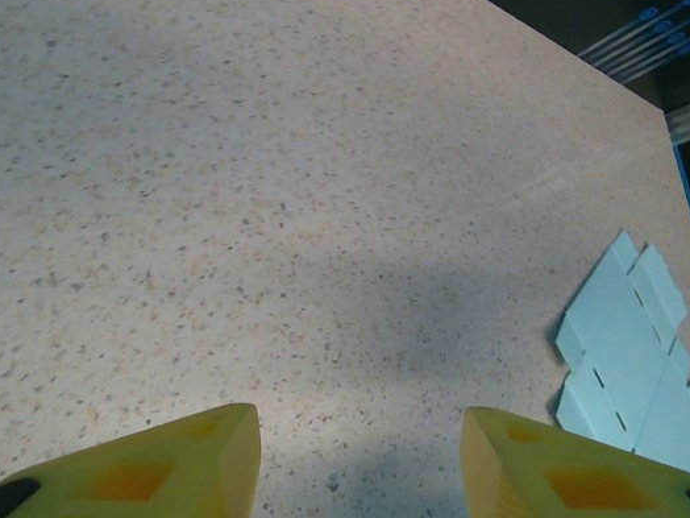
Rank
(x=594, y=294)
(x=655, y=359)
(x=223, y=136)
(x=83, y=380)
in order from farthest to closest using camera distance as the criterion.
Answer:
(x=655, y=359) → (x=594, y=294) → (x=223, y=136) → (x=83, y=380)

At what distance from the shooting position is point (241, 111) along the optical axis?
29.7cm

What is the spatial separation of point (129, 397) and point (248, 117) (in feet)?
0.540

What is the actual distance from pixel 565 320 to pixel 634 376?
12.0 cm

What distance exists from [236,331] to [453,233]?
0.192 metres

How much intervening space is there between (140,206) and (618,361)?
0.444 meters

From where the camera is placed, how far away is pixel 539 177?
1.583ft

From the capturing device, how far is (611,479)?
68 millimetres

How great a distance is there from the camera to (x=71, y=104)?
0.240m

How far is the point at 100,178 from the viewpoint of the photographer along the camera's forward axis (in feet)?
0.788

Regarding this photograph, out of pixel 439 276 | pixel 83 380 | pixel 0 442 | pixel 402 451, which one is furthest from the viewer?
pixel 439 276

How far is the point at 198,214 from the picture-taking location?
0.266 m

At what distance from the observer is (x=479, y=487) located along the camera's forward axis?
8.2 cm

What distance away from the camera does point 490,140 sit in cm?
44.8

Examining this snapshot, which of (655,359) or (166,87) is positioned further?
(655,359)

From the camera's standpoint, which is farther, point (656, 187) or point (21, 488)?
point (656, 187)

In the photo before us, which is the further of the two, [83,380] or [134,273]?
[134,273]

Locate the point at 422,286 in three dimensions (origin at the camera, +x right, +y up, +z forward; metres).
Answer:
(0.053, -0.019, 0.351)

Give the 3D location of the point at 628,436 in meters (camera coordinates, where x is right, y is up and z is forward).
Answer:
(0.256, -0.160, 0.459)

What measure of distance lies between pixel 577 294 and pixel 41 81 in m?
0.444

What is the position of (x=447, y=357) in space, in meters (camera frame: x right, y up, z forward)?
(0.069, -0.067, 0.349)

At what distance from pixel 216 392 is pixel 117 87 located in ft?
0.521

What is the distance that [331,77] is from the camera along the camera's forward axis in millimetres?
348
